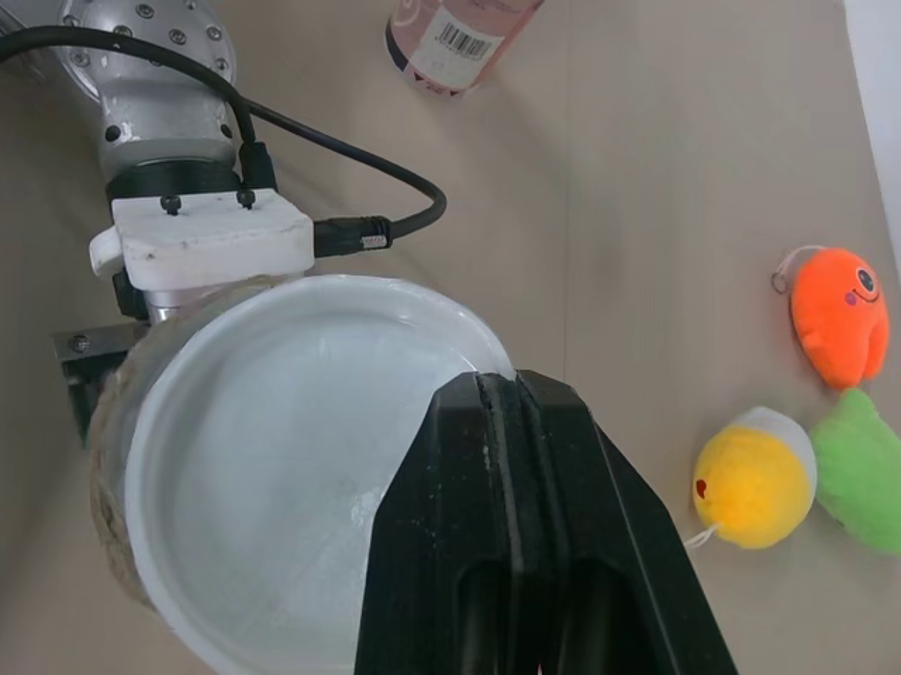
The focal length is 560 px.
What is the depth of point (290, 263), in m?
0.164
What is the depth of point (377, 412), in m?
0.105
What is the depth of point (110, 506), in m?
0.091
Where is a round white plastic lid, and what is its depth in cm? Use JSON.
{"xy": [279, 422], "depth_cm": 10.0}
